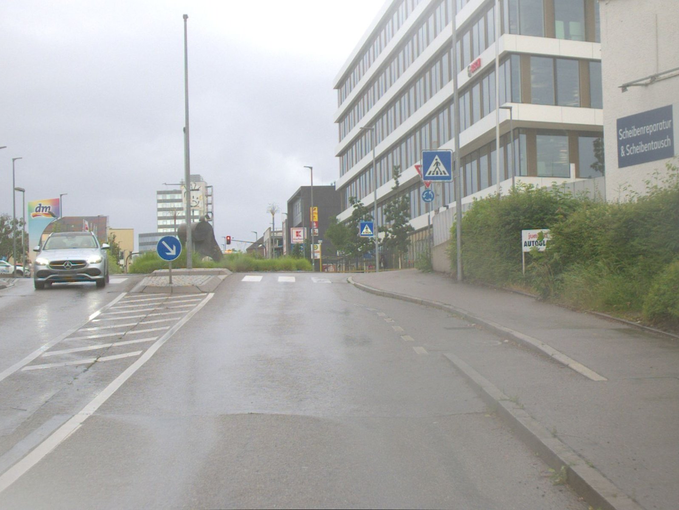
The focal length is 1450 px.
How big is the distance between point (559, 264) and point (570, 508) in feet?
58.0

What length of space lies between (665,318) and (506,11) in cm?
2068

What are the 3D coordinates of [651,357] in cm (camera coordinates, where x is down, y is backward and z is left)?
(103, -1479, -316)

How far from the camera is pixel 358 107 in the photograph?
36629mm

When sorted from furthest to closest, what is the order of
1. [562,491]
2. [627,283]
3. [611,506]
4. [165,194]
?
[165,194]
[627,283]
[562,491]
[611,506]

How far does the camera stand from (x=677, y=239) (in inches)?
839

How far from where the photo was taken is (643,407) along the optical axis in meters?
11.2

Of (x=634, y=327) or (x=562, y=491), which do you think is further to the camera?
(x=634, y=327)

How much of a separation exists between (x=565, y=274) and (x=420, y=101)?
12040mm

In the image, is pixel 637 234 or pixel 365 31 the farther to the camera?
pixel 365 31

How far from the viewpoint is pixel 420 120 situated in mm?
36807

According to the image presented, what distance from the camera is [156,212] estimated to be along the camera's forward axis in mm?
34432

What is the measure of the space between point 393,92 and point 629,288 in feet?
52.4

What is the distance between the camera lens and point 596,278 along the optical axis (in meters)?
22.8

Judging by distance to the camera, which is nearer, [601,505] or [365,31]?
[601,505]

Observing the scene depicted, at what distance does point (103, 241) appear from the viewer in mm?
37878

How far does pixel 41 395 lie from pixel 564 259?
14245 millimetres

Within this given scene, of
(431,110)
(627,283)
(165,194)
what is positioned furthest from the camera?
(431,110)

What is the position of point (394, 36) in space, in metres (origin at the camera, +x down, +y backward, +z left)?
(-5.45, -36.53, -1.37)

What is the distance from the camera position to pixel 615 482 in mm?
8186

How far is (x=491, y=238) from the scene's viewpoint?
34139 millimetres

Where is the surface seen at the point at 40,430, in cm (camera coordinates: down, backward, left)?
(134, -1116, 230)

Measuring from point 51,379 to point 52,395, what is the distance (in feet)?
5.09
